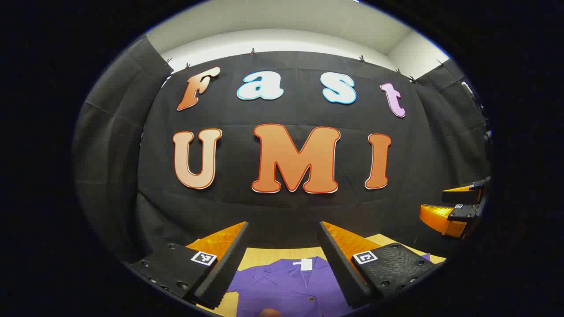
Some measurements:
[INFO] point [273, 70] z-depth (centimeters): 64.1
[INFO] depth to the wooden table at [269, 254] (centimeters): 57.7
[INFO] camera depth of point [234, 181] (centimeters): 58.5
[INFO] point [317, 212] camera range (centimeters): 59.2
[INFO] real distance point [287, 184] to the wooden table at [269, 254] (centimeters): 45.1
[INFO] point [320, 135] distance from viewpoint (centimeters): 57.0
